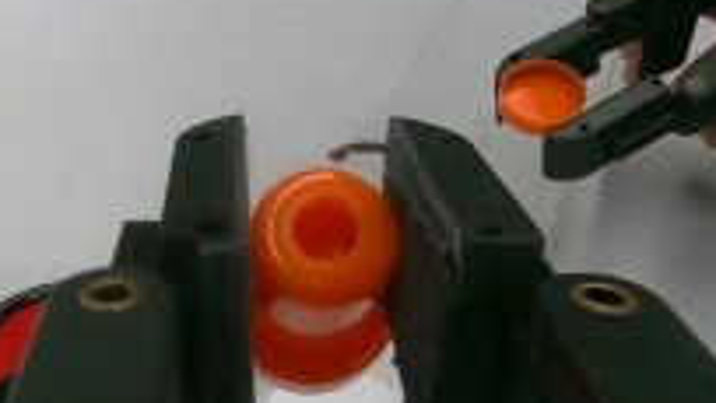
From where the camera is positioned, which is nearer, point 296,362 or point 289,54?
point 296,362

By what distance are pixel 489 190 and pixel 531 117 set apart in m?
0.174

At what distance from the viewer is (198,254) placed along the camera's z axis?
0.075 metres

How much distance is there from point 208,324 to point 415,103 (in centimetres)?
30.6

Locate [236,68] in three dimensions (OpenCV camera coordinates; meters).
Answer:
(-0.058, -0.063, 0.362)

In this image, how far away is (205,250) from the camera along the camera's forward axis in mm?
75

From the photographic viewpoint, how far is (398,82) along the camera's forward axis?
1.256 ft

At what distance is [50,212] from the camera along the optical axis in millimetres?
274

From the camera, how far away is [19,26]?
1.143ft

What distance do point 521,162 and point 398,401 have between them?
5.83 inches

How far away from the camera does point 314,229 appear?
10.0cm

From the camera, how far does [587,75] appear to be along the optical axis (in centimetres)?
27.8

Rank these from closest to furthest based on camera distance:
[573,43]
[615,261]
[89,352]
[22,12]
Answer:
[89,352]
[573,43]
[615,261]
[22,12]

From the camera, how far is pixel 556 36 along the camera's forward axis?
0.270 meters

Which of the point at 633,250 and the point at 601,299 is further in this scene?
the point at 633,250

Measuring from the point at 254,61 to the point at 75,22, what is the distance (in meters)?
0.088

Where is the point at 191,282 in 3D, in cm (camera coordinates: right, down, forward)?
(-1.7, 0.8, 7.5)

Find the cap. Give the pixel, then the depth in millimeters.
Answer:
[542, 96], 260 millimeters
